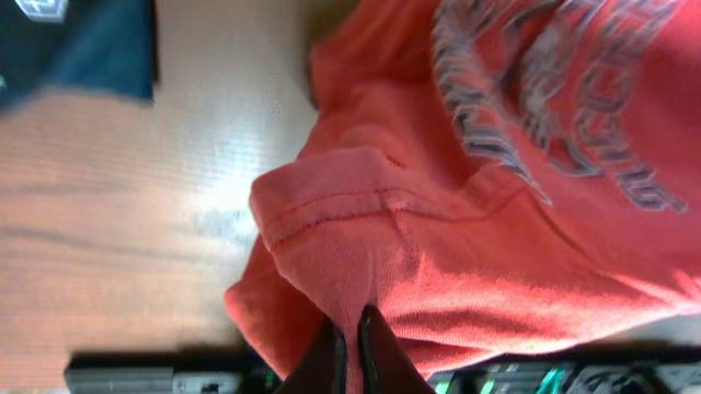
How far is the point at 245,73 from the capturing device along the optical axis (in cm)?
26.6

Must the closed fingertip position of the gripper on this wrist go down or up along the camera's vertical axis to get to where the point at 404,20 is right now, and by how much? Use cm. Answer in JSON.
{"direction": "up", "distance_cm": 15.5}

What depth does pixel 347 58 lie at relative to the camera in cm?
25.3

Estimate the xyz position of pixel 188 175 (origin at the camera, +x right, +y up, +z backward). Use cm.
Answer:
(-13.9, 1.8, -29.8)

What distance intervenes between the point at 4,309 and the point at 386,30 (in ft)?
1.41

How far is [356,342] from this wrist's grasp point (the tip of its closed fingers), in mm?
14

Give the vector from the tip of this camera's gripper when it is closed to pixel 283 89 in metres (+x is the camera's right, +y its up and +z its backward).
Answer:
(-0.054, 0.118, -0.179)

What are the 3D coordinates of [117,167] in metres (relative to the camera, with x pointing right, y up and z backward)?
(-0.192, 0.024, -0.287)

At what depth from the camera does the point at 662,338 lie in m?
0.50

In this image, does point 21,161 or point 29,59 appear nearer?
point 29,59

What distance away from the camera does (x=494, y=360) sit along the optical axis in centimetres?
44.1

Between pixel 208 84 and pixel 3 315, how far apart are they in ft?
1.02

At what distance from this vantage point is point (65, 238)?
31.0 centimetres

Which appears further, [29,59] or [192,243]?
[192,243]

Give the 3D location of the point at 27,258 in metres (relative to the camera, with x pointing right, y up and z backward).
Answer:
(-0.292, -0.055, -0.315)

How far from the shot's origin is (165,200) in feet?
1.00

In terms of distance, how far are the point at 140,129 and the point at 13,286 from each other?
0.21 m

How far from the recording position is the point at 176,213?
31.2cm

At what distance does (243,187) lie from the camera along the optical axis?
0.31m

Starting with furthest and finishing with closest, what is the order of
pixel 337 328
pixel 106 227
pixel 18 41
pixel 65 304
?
pixel 65 304 → pixel 106 227 → pixel 18 41 → pixel 337 328

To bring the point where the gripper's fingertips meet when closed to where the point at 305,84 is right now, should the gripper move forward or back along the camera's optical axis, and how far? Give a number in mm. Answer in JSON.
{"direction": "forward", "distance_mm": 180}

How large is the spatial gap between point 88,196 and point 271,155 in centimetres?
15.7

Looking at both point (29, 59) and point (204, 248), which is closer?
point (29, 59)

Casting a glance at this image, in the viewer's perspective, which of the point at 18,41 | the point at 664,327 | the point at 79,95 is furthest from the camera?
the point at 664,327

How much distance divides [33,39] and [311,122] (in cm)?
17.6

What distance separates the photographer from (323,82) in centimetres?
26.1

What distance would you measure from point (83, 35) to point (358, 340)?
0.809ft
